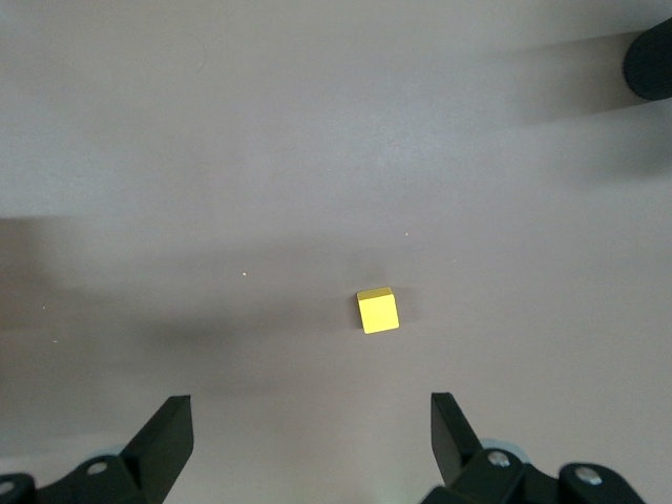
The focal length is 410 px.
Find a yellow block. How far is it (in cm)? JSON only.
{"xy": [376, 303], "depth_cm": 56.4}
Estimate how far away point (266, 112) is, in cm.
56.9
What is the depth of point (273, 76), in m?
0.56
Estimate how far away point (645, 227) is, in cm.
59.4
